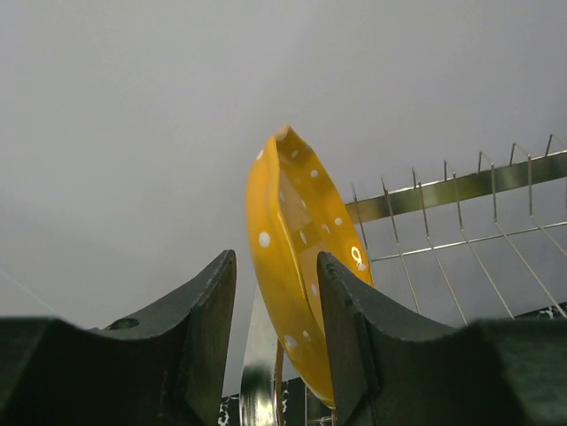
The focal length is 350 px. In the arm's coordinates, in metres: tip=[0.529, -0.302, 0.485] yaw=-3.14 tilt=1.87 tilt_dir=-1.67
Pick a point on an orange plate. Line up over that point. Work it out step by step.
Orange plate: pixel (282, 217)
Going straight down, the gripper lands at: (280, 261)
Error right in the picture ≈ 0.007 m
Error up in the picture ≈ 0.005 m
Picture right, in the arm's axes = (cos(yaw), sin(yaw)) = (cos(-3.14), sin(-3.14)) = (-1.000, -0.002)
Picture up, in the arm's axes = (-sin(yaw), cos(yaw)) = (0.002, -1.000)
Move = error right * picture right + error up * picture up = 0.007 * (-1.000, -0.002) + 0.005 * (0.002, -1.000) = (-0.007, -0.005) m
New position = tip + move = (0.529, -0.302) + (-0.007, -0.005) = (0.522, -0.307) m
Length of the move = sqrt((-0.007)^2 + (-0.005)^2) = 0.009 m
Lined up to begin with (within 0.02 m)? 0.009 < 0.02, so yes
